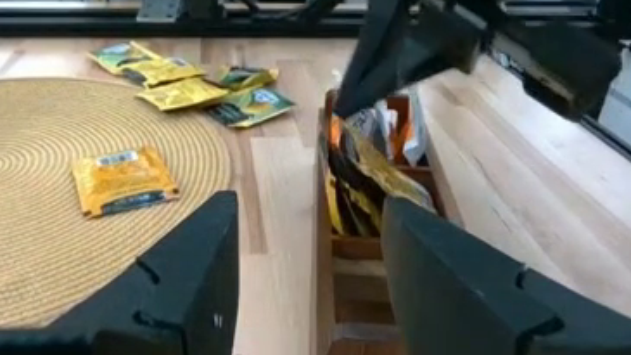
**Question:** Estimate the distance between the camera and the yellow paper sachet at (x=121, y=179). (Unit: inches)
**Answer:** 14.9 inches

**Question:** Sideways distance, fingertips to the yellow paper sachet at (x=121, y=179), in inches?
**Answer:** Left 4.3 inches

